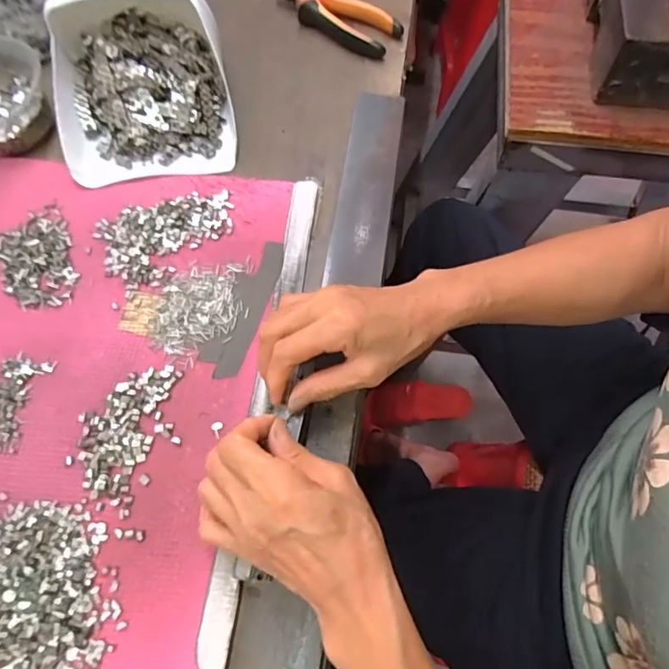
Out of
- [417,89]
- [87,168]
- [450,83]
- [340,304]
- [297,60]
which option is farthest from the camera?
[417,89]

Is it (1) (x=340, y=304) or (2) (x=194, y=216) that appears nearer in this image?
(1) (x=340, y=304)

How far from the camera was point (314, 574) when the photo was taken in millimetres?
278

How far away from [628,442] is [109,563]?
40.0cm

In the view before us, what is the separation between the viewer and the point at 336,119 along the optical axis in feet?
1.607

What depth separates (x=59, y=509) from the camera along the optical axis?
0.357 metres

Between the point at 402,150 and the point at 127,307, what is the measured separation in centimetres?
115.4

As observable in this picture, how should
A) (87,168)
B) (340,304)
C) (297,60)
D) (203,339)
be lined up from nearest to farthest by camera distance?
1. (340,304)
2. (203,339)
3. (87,168)
4. (297,60)

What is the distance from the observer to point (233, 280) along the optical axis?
1.361 feet

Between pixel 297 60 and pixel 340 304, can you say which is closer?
pixel 340 304

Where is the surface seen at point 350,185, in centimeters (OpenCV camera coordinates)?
(1.5, -13.7, 44.9)

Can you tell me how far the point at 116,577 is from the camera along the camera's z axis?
1.115ft

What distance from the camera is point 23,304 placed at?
0.417 m

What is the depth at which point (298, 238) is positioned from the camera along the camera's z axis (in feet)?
1.399

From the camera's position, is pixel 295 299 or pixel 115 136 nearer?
pixel 295 299

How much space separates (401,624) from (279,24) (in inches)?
23.04

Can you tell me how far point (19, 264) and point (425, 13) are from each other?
150.1 centimetres

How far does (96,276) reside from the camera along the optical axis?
16.77 inches

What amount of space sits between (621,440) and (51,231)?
519 mm

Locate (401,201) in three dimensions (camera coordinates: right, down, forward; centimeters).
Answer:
(16.1, -31.7, 115.2)

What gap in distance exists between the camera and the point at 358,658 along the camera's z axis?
0.894 ft

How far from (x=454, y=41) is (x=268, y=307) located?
1.423m

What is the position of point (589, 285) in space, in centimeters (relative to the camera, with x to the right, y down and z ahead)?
(19.2, -3.7, 35.9)
